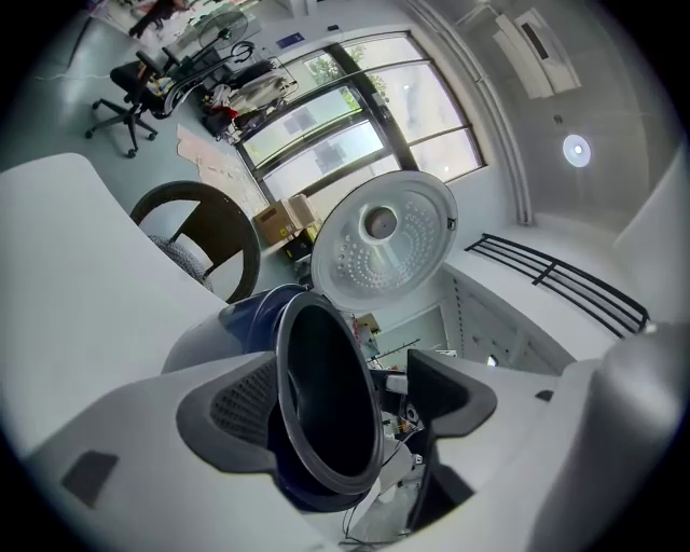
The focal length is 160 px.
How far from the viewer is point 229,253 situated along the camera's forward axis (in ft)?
2.271

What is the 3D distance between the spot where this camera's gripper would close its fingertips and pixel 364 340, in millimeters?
3854

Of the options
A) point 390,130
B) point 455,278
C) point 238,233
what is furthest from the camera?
point 455,278

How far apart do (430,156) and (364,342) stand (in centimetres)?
446.5

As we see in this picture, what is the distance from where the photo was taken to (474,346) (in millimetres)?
3867

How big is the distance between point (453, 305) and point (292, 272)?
432.1cm

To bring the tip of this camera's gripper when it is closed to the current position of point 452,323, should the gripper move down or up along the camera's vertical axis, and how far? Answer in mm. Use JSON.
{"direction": "down", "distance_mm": 1480}

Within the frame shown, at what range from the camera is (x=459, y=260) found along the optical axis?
2.889 m

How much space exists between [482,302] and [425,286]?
4.474 ft

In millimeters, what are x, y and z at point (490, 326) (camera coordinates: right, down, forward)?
(3129, 1119, 2771)

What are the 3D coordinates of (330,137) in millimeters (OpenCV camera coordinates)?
(-284, -2766, 2745)

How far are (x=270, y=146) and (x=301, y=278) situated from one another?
283.8cm

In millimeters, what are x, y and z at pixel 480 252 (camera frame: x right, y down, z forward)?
(3075, -488, 3093)

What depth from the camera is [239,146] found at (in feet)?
8.548

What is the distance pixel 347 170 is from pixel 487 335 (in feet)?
15.785

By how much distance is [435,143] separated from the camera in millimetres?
2838

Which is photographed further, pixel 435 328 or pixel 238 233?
pixel 435 328

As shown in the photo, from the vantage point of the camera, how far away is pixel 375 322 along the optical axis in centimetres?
405.5

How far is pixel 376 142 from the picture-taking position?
9.303 ft

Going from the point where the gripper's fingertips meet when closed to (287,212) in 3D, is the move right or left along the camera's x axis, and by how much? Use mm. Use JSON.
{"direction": "left", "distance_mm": 855}

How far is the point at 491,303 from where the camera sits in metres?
2.498

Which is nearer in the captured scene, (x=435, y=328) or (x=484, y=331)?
(x=484, y=331)

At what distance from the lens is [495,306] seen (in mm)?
2395

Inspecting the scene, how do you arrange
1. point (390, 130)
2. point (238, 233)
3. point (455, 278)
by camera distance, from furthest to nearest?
1. point (455, 278)
2. point (390, 130)
3. point (238, 233)

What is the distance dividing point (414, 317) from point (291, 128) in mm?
5332

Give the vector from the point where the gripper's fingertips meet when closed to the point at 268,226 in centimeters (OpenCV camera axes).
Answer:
(-114.4, -76.8, 218.6)

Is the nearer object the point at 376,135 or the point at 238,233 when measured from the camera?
the point at 238,233
